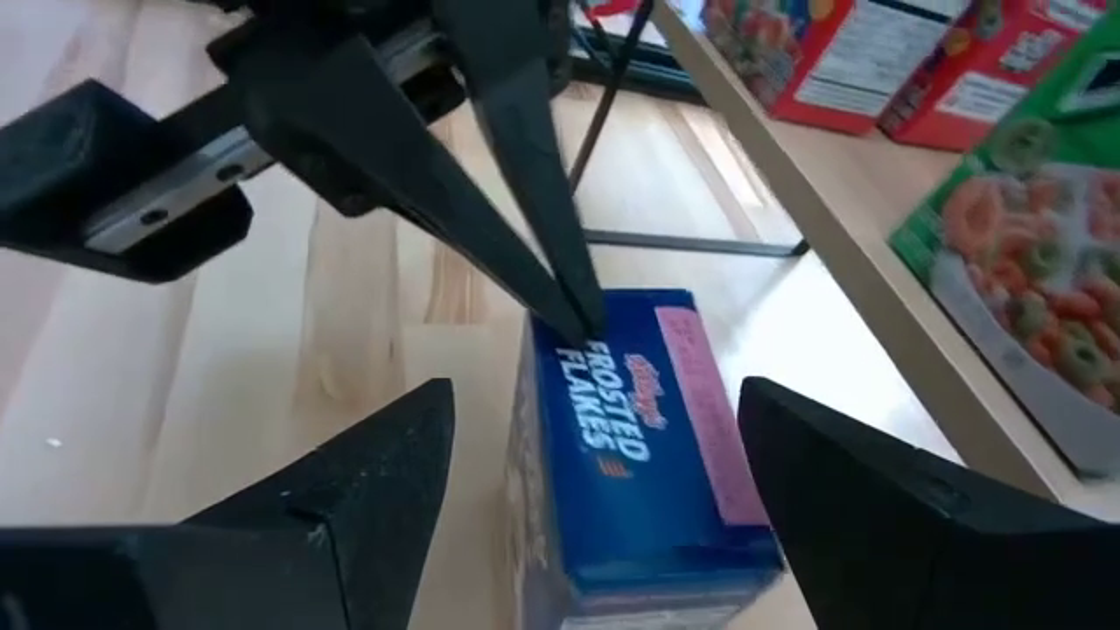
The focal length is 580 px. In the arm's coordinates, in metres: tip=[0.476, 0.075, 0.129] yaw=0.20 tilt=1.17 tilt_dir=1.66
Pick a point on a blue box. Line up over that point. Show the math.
Blue box: pixel (643, 550)
Spot straight below the gripper: (594, 438)
Offset right in the image: about 0.008 m
Offset up in the image: about -0.021 m
Image right, in the arm's axes = (cos(yaw), sin(yaw)) = (cos(0.20), sin(0.20)) = (0.980, 0.199)
Image up, in the arm's axes = (-sin(yaw), cos(yaw)) = (-0.199, 0.980)
Move = offset right * image right + offset up * image up = 0.008 * (0.980, 0.199) + (-0.021) * (-0.199, 0.980) = (0.012, -0.019) m
New position = tip + move = (0.476, 0.075) + (0.012, -0.019) = (0.488, 0.056) m
Length of the move = sqrt(0.012^2 + (-0.019)^2) = 0.022 m
Lined up already (within 0.02 m)? 0.022 >= 0.02, so no
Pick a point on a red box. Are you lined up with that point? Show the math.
Red box: pixel (1008, 41)
Spot straight below the gripper: (594, 438)
Offset right in the image: about 0.124 m
Offset up in the image: about 0.128 m
Image right, in the arm's axes = (cos(yaw), sin(yaw)) = (cos(0.20), sin(0.20)) = (0.980, 0.199)
Image up, in the arm's axes = (-sin(yaw), cos(yaw)) = (-0.199, 0.980)
Move = offset right * image right + offset up * image up = 0.124 * (0.980, 0.199) + 0.128 * (-0.199, 0.980) = (0.096, 0.150) m
New position = tip + move = (0.476, 0.075) + (0.096, 0.150) = (0.572, 0.225) m
Length of the move = sqrt(0.096^2 + 0.150^2) = 0.178 m
Lined up (within 0.02 m)? 0.178 >= 0.02, so no
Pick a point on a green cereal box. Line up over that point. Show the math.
Green cereal box: pixel (1005, 244)
Spot straight below the gripper: (594, 438)
Offset right in the image: about 0.082 m
Offset up in the image: about 0.035 m
Image right, in the arm's axes = (cos(yaw), sin(yaw)) = (cos(0.20), sin(0.20)) = (0.980, 0.199)
Image up, in the arm's axes = (-sin(yaw), cos(yaw)) = (-0.199, 0.980)
Move = offset right * image right + offset up * image up = 0.082 * (0.980, 0.199) + 0.035 * (-0.199, 0.980) = (0.073, 0.051) m
New position = tip + move = (0.476, 0.075) + (0.073, 0.051) = (0.549, 0.126) m
Length of the move = sqrt(0.073^2 + 0.051^2) = 0.089 m
Lined up already (within 0.02 m)? 0.089 >= 0.02, so no
